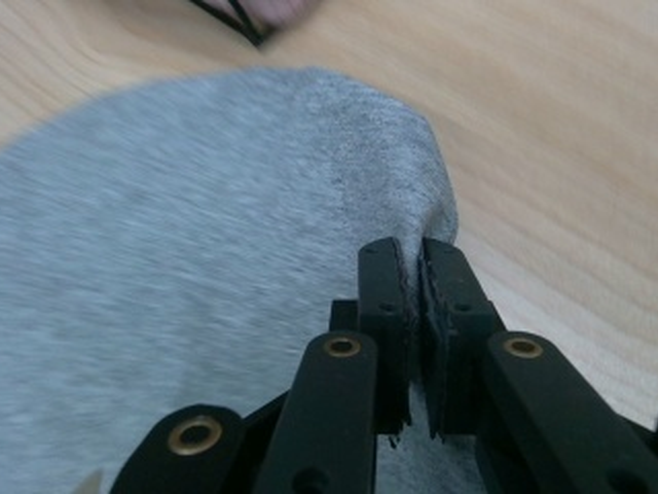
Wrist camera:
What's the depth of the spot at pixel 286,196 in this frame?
Its depth is about 5.4 in.
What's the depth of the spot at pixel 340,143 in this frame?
Its depth is about 5.4 in.
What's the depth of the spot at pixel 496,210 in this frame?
Its depth is about 5.3 in.
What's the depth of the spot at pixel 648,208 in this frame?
Its depth is about 5.0 in.
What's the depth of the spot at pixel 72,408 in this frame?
Its depth is about 4.7 in.
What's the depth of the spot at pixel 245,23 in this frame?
Its depth is about 6.5 in.
